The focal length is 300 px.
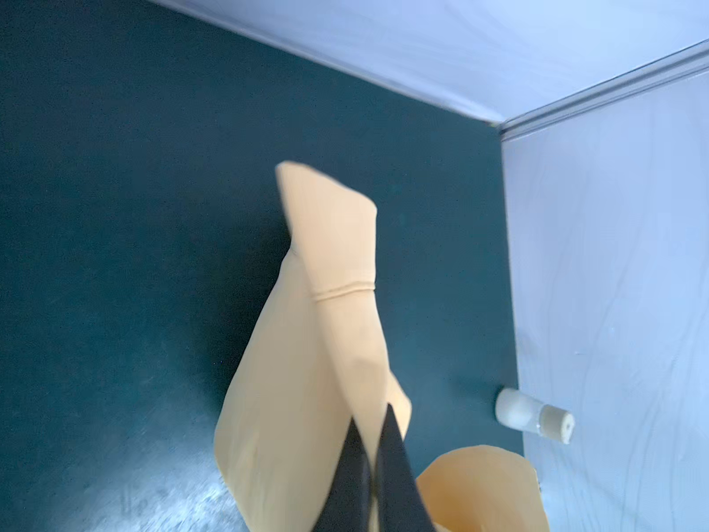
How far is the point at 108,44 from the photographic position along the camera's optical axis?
0.253 metres

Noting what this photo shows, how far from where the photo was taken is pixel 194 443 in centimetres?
28.0

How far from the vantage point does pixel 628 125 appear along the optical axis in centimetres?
45.8

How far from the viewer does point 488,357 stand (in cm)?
54.1

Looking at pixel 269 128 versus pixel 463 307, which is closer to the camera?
pixel 269 128

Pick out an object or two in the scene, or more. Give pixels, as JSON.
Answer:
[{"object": "mustard skirt", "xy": [307, 368]}]

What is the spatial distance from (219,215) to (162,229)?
0.048 metres

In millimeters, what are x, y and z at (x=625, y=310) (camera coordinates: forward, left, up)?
(477, -454, -69)

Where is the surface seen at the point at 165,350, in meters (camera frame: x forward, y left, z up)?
(0.270, 0.163, -0.068)

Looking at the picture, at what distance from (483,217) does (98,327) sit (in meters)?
0.550

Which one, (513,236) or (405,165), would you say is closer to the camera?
(405,165)

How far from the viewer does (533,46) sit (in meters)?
0.361

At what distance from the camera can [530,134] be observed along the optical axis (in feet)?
1.860

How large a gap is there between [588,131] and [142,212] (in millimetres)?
661

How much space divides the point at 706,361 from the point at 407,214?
47.8cm

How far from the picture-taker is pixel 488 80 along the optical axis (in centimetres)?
43.2

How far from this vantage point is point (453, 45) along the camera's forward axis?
0.353 m

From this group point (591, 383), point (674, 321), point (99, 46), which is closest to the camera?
point (99, 46)
